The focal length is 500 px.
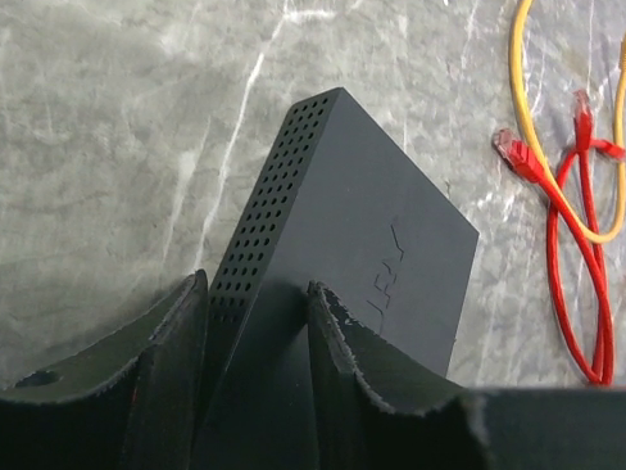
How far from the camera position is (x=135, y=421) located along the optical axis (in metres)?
0.07

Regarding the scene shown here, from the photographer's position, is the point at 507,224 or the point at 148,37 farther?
the point at 507,224

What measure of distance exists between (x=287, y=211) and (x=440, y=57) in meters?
0.16

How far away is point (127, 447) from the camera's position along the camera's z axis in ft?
0.23

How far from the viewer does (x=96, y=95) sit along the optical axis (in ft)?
0.45

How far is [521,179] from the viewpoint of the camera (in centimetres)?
31.5

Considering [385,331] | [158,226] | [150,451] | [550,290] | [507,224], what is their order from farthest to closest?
[550,290]
[507,224]
[385,331]
[158,226]
[150,451]

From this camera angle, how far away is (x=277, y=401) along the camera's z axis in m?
0.14

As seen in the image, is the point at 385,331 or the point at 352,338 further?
the point at 385,331

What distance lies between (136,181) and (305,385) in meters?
0.08

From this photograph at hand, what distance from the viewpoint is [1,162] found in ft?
0.39

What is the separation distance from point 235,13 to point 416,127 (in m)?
0.11

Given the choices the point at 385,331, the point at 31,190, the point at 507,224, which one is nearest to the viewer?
the point at 31,190

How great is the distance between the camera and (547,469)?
1.23 inches

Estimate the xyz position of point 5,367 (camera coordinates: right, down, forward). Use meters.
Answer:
(-0.075, 0.032, 0.117)

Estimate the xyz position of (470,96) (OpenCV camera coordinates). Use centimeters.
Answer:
(8.6, -7.6, 28.0)

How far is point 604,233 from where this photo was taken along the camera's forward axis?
0.41 m

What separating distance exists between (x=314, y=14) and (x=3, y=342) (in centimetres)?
16.1

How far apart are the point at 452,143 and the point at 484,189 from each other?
0.122 feet

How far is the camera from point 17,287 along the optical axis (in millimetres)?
120

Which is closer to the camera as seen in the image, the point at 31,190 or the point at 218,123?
the point at 31,190

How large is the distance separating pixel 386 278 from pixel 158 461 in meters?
0.11

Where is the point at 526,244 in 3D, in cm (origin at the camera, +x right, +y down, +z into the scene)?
(13.0, 0.6, 31.4)
